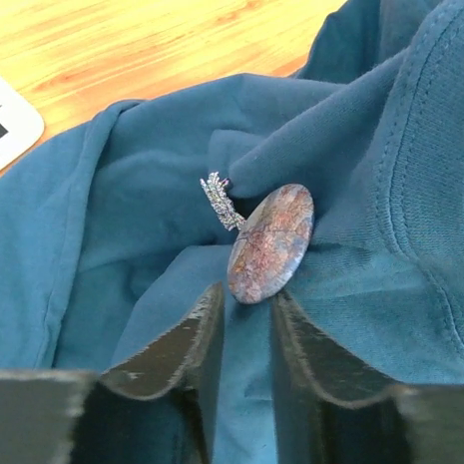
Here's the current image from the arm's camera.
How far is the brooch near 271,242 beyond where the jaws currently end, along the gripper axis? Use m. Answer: Roughly 0.008m ahead of the tips.
